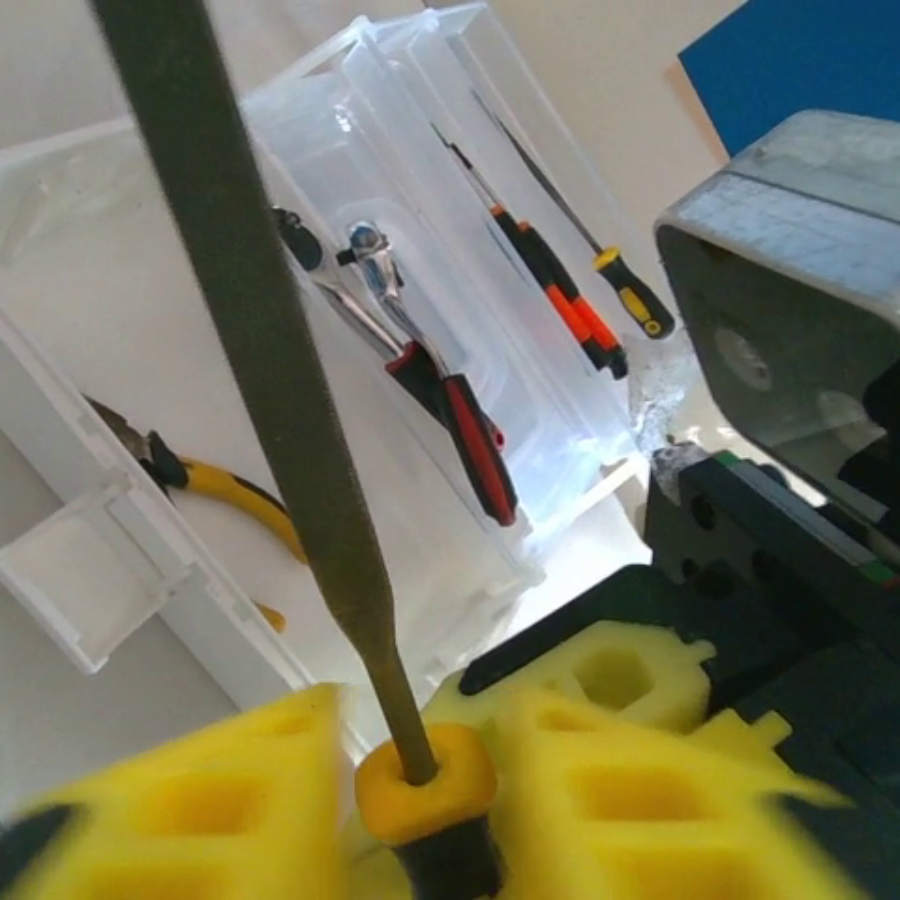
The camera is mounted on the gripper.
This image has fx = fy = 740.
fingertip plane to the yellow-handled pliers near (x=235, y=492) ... 21.8 centimetres
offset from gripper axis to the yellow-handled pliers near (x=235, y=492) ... Left 8.2 centimetres, down 8.8 centimetres
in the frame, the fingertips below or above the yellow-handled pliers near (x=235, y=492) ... Below
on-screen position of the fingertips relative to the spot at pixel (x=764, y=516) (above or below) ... Below
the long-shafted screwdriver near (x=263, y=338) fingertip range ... 5.8 centimetres
